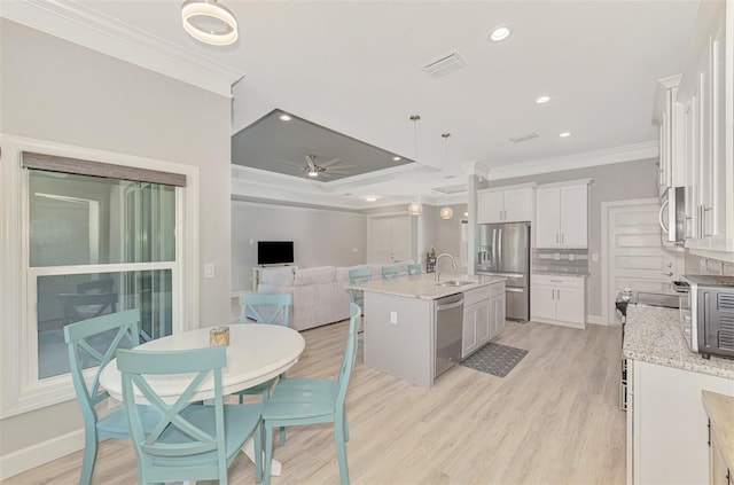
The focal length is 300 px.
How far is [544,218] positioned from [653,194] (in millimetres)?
1515

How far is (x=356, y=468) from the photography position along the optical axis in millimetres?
1962

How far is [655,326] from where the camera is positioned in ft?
6.28

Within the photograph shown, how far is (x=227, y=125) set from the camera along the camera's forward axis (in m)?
2.83

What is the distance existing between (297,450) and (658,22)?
3938 millimetres

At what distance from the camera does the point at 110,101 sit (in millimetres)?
2238

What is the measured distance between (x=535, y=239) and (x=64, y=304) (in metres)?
6.27

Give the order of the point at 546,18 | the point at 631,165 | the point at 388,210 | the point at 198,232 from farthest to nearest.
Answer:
the point at 388,210 → the point at 631,165 → the point at 198,232 → the point at 546,18

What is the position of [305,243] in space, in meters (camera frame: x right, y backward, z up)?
(-2.00, -9.93, -0.04)

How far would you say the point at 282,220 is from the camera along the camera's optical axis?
9.36 meters

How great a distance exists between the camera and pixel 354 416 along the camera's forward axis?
2.54m

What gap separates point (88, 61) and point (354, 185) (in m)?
6.09

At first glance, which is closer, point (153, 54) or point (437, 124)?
point (153, 54)

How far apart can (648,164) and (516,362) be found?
3968 mm

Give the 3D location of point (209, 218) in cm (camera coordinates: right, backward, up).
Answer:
(-141, -273, 22)

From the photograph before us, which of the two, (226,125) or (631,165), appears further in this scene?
(631,165)

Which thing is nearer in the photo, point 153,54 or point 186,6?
point 186,6

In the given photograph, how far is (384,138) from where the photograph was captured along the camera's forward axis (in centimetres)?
445

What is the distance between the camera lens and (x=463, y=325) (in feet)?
11.5

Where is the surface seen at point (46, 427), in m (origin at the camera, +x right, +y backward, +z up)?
(-2.12, -2.02, -1.22)

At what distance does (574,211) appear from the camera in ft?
17.1

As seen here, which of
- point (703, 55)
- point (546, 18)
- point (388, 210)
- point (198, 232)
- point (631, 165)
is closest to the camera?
point (703, 55)

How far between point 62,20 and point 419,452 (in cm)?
378
